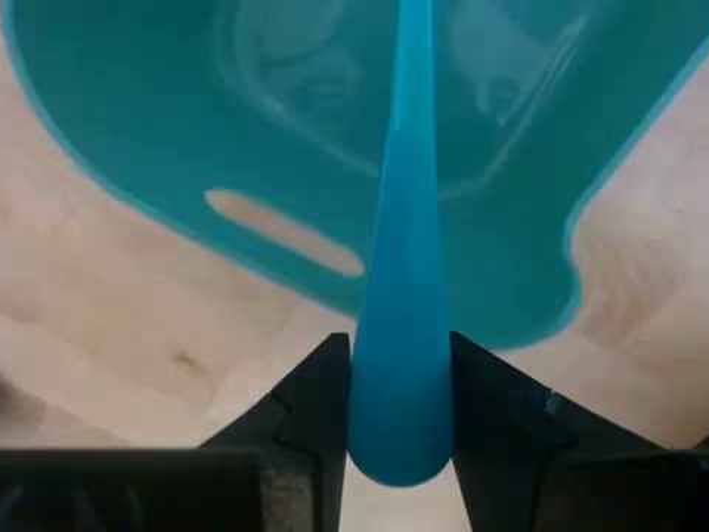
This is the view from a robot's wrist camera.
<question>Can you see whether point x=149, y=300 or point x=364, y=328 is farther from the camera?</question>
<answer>point x=149, y=300</answer>
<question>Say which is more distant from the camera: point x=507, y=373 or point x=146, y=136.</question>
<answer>point x=146, y=136</answer>
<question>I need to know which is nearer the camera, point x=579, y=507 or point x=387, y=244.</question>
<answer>point x=579, y=507</answer>
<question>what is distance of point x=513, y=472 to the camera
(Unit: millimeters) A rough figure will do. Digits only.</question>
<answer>67</answer>
